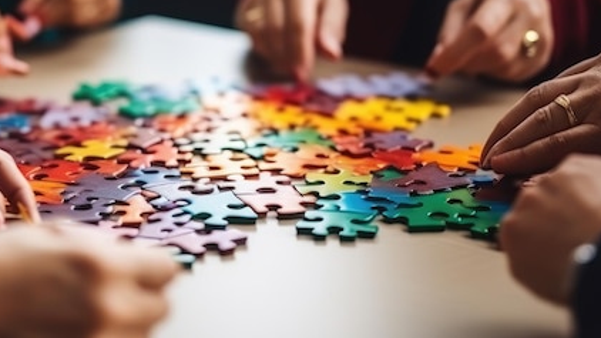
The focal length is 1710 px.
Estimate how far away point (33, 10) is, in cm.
190.2
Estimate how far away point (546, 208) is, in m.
1.17
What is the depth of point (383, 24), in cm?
200.2
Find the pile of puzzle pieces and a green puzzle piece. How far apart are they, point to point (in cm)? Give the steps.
Pile of puzzle pieces: at (241, 159), depth ≈ 144.3 cm
Green puzzle piece: at (435, 211), depth ≈ 133.7 cm
Difference in the image plane ≈ 15.5 cm
Depth difference = 144.3 - 133.7 = 10.6 cm
Distance = sqrt(difference in the image plane^2 + depth difference^2) = sqrt(15.5^2 + 10.6^2) = 18.8 cm
